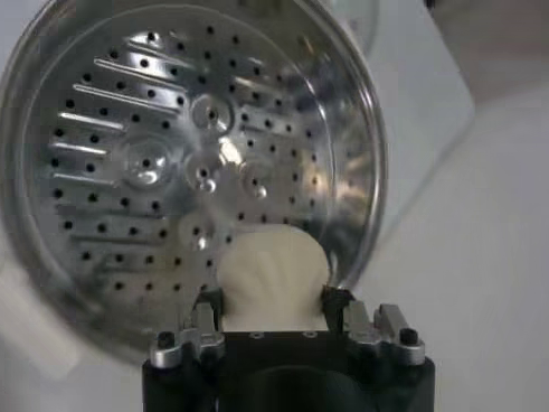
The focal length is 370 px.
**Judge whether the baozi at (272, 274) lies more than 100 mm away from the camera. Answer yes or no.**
yes

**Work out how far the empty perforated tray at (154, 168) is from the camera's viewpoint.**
306 mm

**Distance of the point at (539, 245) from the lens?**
461 mm

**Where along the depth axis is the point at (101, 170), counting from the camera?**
286 mm

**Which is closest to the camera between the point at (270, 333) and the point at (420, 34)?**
the point at (270, 333)

